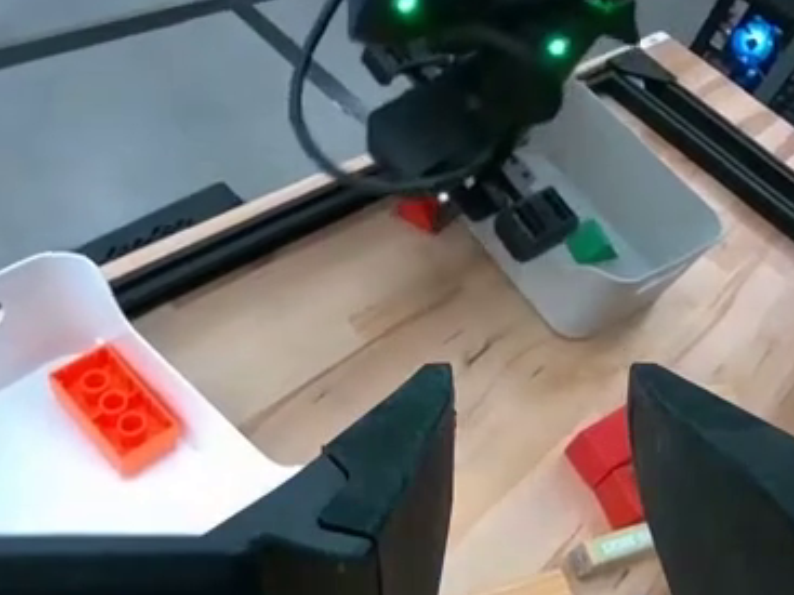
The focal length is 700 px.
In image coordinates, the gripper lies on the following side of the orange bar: right.
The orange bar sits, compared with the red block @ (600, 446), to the left in the photo.
